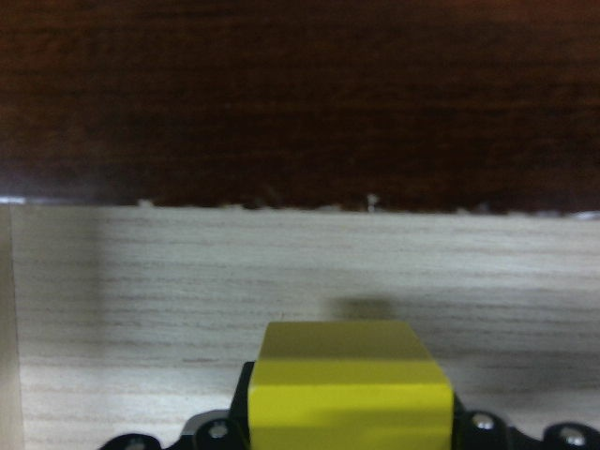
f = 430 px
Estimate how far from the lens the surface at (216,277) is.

Approx. 179 mm.

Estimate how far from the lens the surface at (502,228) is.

Approx. 175 mm.

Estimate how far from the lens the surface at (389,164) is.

Approx. 86 mm.

